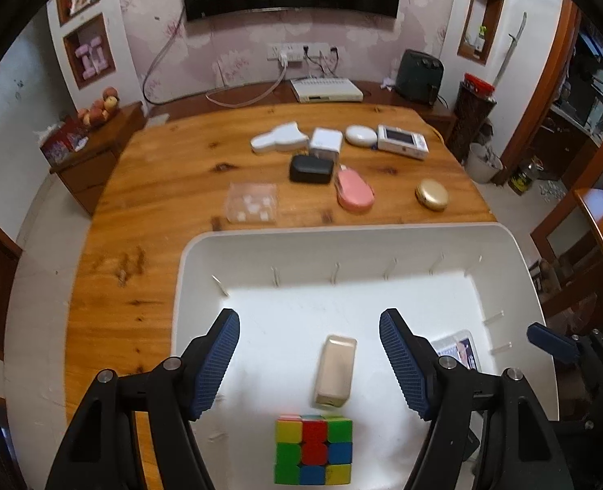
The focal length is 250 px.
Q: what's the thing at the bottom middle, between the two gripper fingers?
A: it's a puzzle cube with colored squares.
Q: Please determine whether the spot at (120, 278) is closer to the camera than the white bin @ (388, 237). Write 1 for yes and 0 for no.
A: 0
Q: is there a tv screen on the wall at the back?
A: yes, the bottom of a dark screen is showing on the back wall.
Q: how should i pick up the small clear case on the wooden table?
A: grip it gently by its opposite sides and keep it level so whatever's inside doesn't spill.
